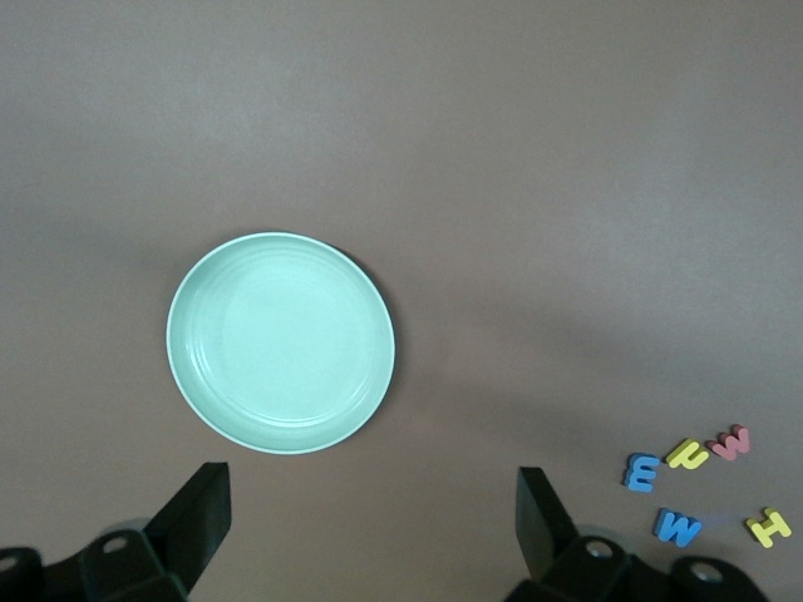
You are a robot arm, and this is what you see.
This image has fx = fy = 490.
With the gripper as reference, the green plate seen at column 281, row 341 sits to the left.
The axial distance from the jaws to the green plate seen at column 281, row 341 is 28 centimeters.
